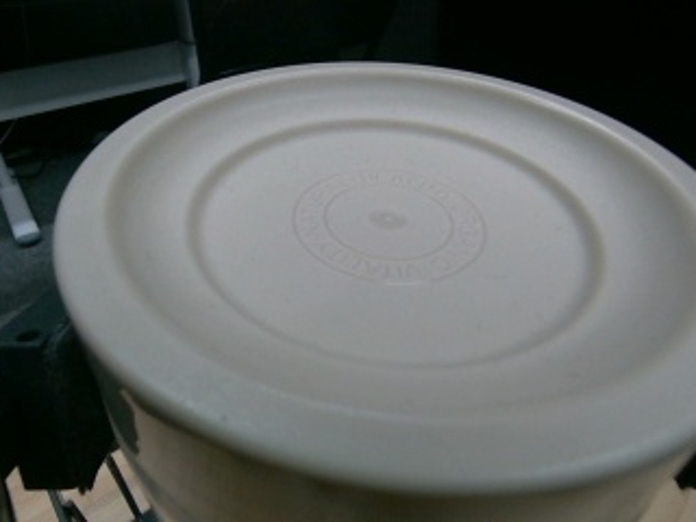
Comparing pixel (77, 79) with pixel (11, 279), the object at greater depth is pixel (77, 79).
Comparing pixel (18, 218) with pixel (166, 35), the object at greater depth is pixel (166, 35).
Comparing pixel (81, 109) with pixel (101, 44), the object at greater depth is pixel (81, 109).
Relative to the camera, pixel (81, 96) sits at a depth of 1.6 m.
